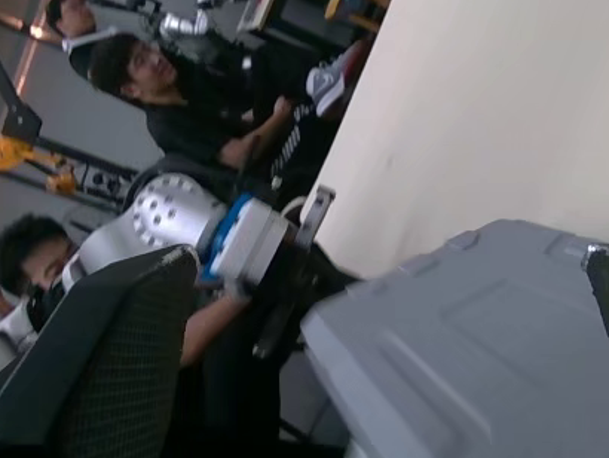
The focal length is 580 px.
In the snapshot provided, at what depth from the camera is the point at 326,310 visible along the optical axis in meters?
0.290

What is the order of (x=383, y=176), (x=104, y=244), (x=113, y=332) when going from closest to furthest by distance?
(x=113, y=332)
(x=104, y=244)
(x=383, y=176)

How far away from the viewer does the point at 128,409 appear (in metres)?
0.074

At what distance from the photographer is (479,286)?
10.43 inches

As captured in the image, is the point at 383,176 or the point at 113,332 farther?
the point at 383,176

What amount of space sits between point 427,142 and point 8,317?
1.217 ft

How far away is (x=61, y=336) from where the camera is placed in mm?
68

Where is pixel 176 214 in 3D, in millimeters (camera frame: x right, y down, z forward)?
(-85, -10, 394)

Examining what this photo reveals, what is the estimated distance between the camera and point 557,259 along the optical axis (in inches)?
10.42

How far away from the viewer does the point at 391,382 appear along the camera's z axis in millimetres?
205

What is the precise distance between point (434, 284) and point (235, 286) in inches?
5.08

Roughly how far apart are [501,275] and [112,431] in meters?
0.230

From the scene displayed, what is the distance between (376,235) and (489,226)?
0.189m

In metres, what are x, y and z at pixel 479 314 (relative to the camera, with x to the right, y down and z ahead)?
(0.074, 0.036, 0.240)

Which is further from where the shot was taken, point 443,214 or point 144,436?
point 443,214

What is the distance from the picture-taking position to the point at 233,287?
36.0cm

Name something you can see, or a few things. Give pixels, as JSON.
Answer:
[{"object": "grey lid", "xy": [511, 371]}]

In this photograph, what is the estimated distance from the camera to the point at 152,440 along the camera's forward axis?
0.083 m
